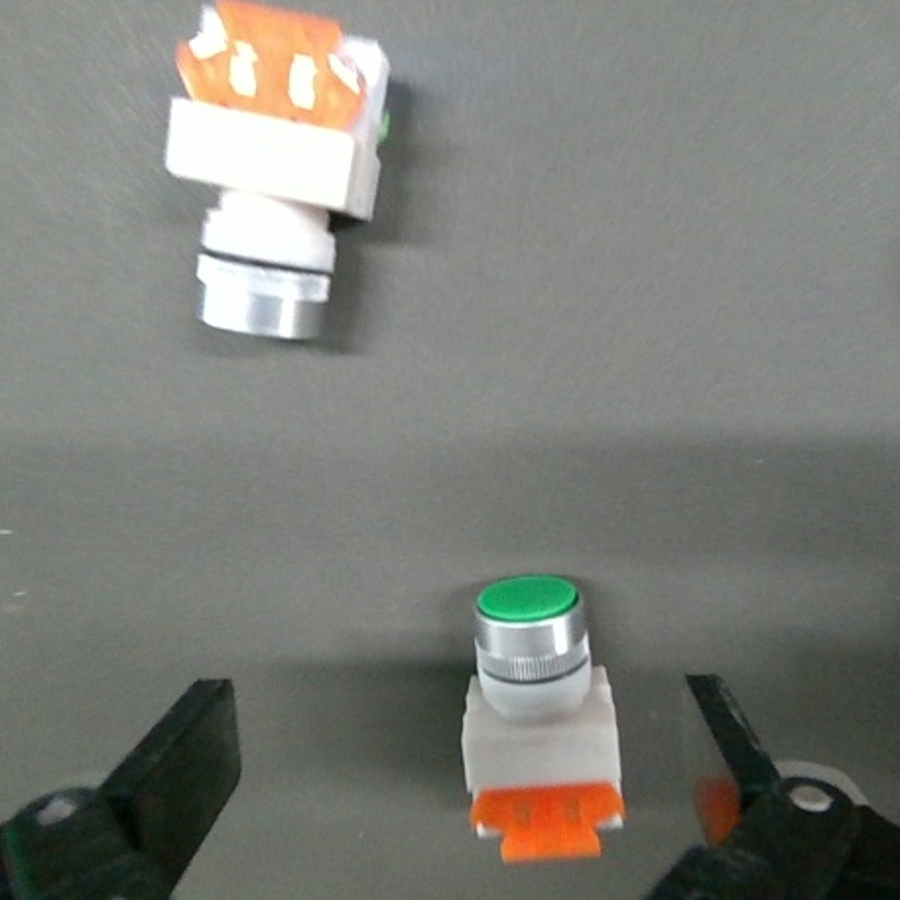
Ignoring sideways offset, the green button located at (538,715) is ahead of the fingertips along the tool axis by 0.5 inches.
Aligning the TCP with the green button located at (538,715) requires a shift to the right.
